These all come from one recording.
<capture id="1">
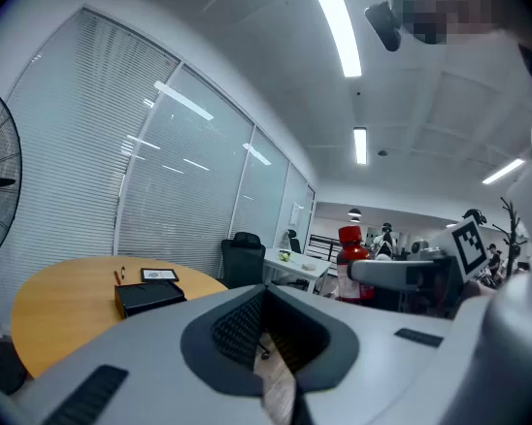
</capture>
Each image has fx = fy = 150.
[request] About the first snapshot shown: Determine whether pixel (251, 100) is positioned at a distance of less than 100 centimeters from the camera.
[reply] No.
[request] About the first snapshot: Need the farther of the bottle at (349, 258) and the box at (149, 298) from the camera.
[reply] The box.
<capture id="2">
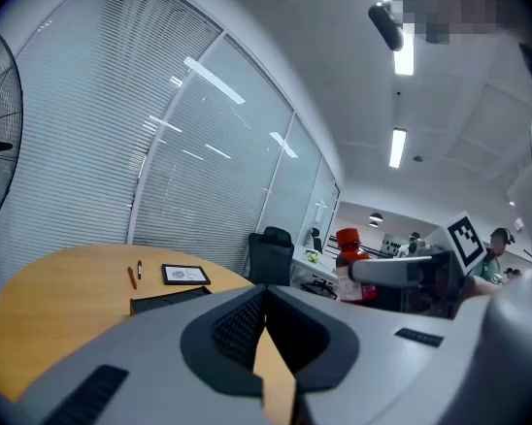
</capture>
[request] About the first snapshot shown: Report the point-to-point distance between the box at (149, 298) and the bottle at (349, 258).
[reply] 62.9 centimeters.
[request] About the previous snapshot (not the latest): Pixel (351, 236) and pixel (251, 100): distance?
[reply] 212.4 centimeters.
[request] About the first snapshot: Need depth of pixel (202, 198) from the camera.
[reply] 132.0 centimeters.
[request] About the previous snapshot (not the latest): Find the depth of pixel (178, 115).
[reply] 98.8 centimeters.
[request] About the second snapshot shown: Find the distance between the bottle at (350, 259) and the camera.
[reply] 15.6 centimeters.
